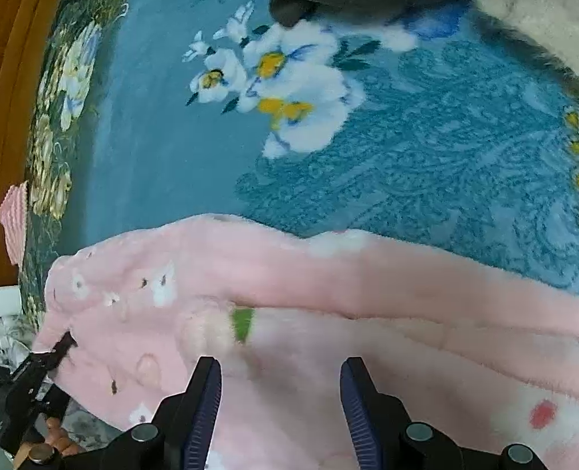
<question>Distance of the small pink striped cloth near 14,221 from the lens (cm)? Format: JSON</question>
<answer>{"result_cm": 65.6}</answer>
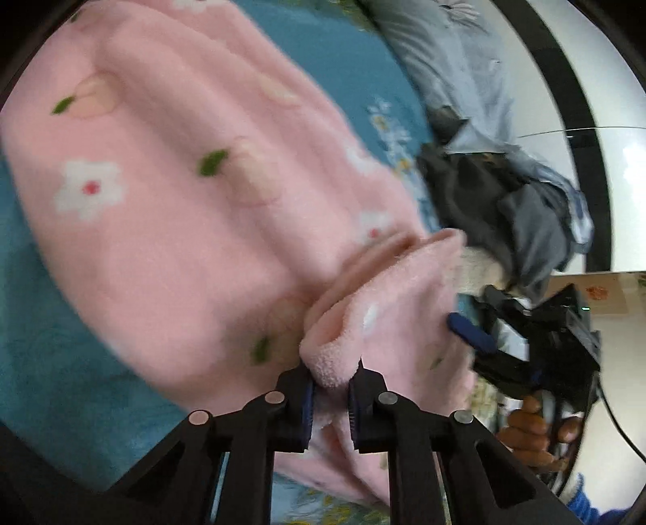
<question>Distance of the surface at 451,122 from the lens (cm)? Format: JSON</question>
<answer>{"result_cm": 37.0}</answer>
